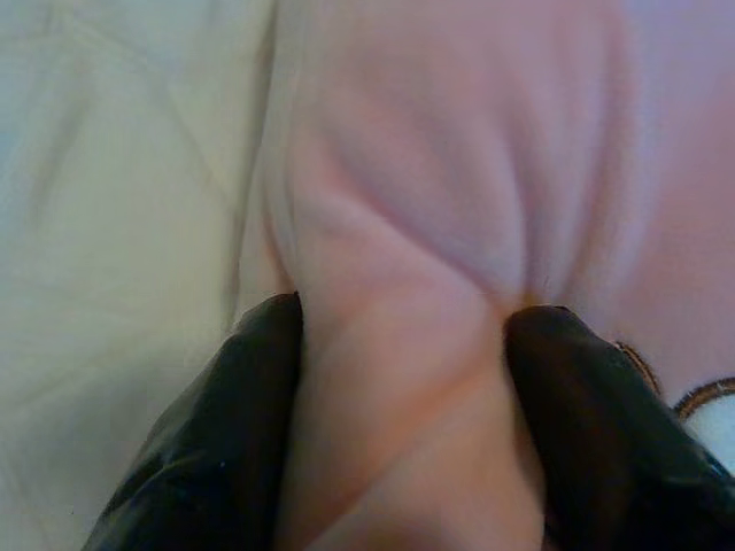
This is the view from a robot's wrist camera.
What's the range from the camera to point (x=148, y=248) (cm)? 14 cm
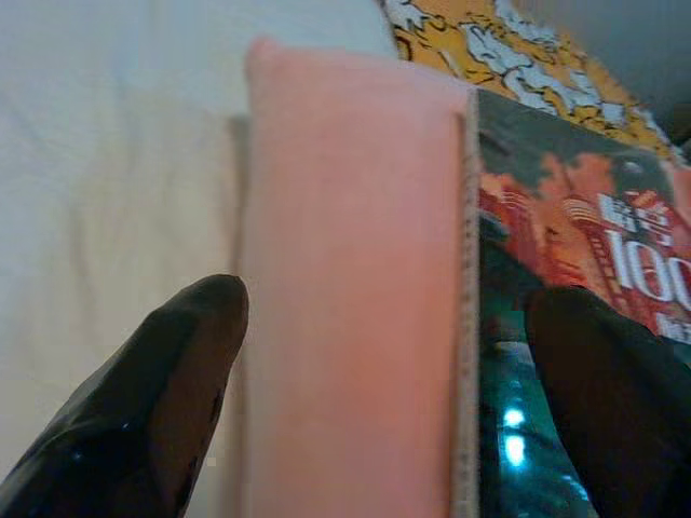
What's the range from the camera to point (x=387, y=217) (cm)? 16 cm
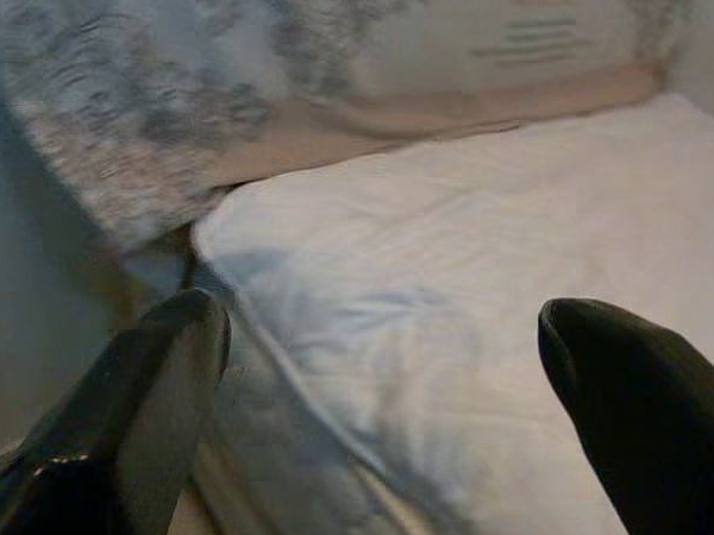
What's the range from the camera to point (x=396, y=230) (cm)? 52 cm
